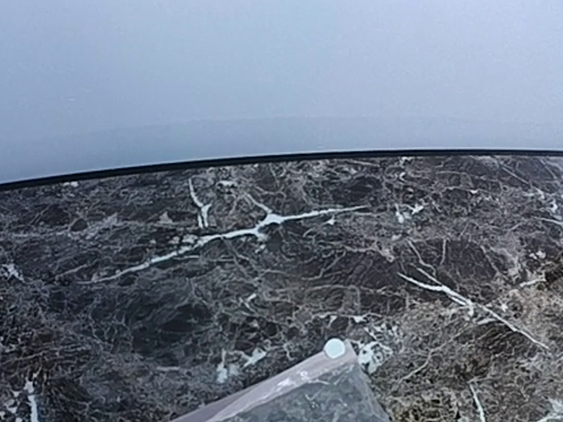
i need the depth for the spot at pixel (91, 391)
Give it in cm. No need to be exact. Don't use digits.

Twenty-nine centimetres

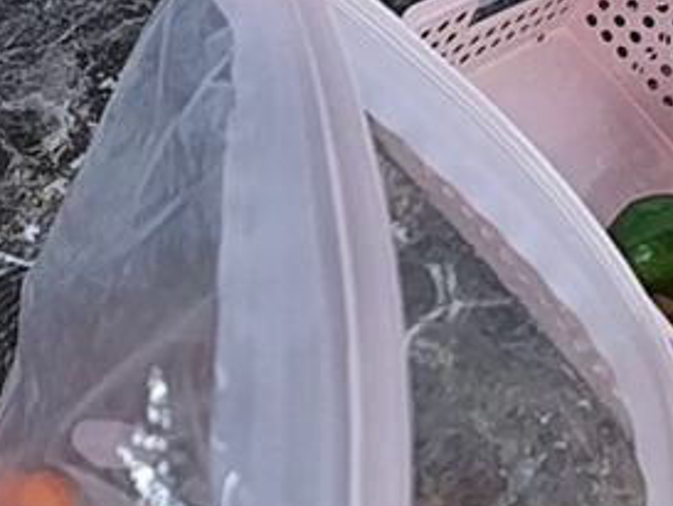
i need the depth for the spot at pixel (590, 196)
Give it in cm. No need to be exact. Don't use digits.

Forty-nine centimetres

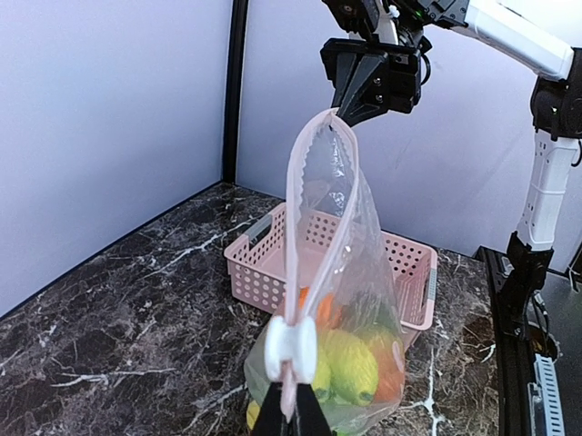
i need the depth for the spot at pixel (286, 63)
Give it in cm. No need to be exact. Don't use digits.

Seventy-two centimetres

